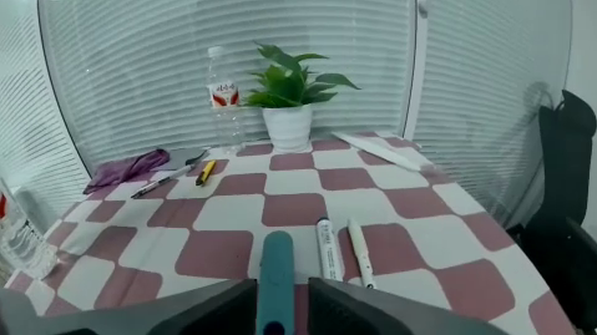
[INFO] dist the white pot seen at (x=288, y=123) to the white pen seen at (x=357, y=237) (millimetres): 250
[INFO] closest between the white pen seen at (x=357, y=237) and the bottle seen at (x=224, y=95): white pen
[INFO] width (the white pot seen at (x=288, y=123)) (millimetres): 84
